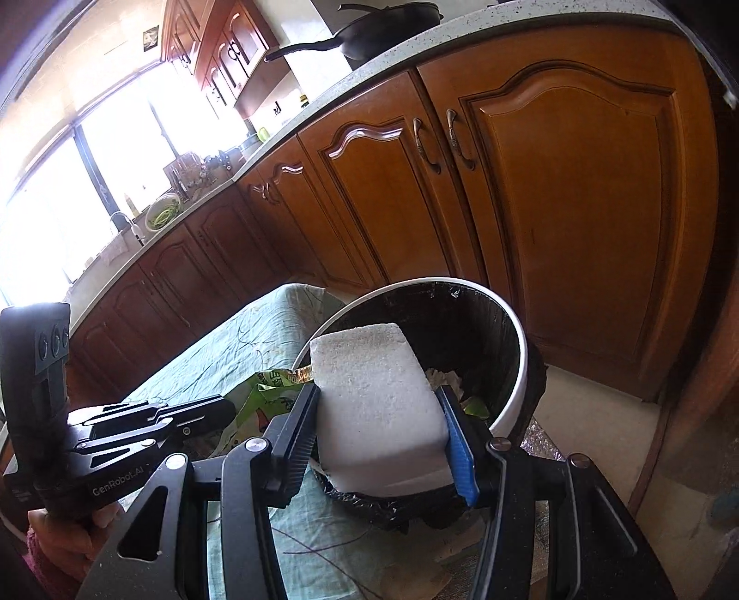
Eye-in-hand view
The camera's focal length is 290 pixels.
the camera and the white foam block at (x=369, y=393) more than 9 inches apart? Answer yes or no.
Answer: no
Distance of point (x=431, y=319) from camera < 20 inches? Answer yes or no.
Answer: yes
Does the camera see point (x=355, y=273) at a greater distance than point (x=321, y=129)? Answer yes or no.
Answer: yes
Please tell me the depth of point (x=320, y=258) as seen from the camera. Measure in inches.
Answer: approximately 46.6 inches
